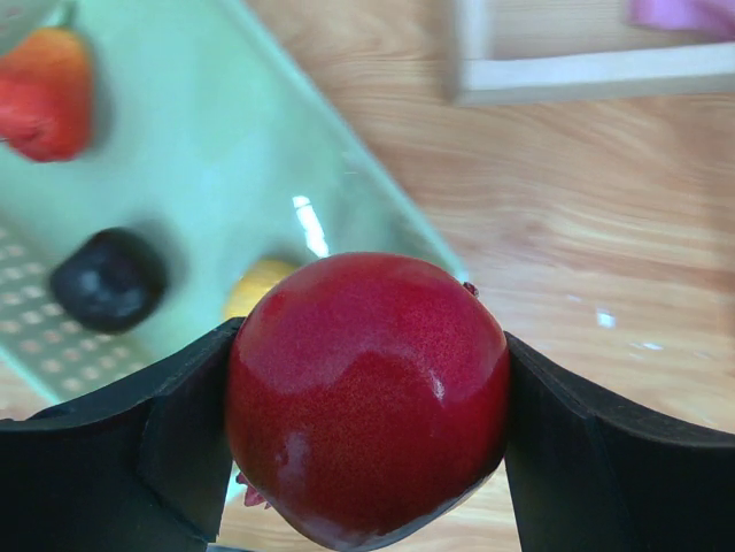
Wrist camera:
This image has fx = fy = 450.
Q: Say the depth of the spot at [38, 202]. I need it in cm. Digits only.
A: 29.5
Q: Need depth of the spot at [358, 359] from the camera. I need it in cm. Digits only.
A: 9.1
Q: What's the depth to the spot at [371, 327]? I need it in cm. Digits only.
A: 9.4
Q: how far away is the spot at [196, 378] from the camera in this shot
I need it in cm. Digits only.
A: 9.7
Q: Which is closer: the spot at [43, 94], the spot at [154, 493]?
A: spot at [154, 493]
Q: Need depth of the spot at [300, 202] from the camera. I need it in cm. Digits only.
A: 29.8
Q: I'd like to know the distance between the spot at [154, 493] and the spot at [43, 94]. I need it in cm. Digits only.
A: 25.3
